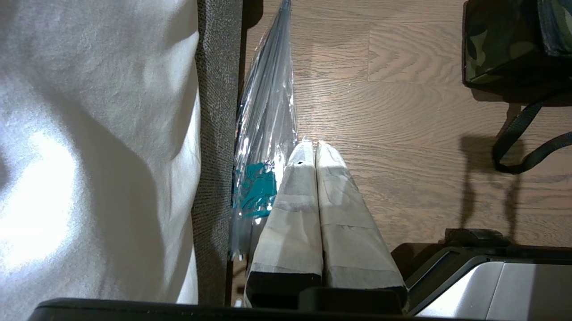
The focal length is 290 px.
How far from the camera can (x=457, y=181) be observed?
61.0 cm

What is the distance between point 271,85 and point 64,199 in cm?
50.7

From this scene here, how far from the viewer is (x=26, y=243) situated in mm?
126

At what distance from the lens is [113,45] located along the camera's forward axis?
16.7cm

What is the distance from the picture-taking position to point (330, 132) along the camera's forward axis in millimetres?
623

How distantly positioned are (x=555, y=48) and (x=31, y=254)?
634 mm

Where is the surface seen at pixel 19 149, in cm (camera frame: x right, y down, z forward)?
(-11.4, -0.7, 12.1)

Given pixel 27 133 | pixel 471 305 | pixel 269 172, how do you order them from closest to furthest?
1. pixel 27 133
2. pixel 471 305
3. pixel 269 172

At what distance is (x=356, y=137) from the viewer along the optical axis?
2.037ft

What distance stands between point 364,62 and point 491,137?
0.314m

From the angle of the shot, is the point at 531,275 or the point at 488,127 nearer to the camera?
the point at 531,275

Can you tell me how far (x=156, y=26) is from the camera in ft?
0.665

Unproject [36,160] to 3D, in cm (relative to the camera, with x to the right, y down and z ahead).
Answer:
(-11.2, -0.2, 12.8)

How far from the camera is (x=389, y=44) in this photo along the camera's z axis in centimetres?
62.8

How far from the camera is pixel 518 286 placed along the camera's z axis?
0.352 meters

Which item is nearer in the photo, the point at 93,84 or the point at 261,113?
the point at 93,84

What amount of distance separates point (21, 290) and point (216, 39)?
30.2 cm

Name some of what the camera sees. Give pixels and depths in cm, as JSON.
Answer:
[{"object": "floor", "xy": [401, 133], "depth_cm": 61.8}]
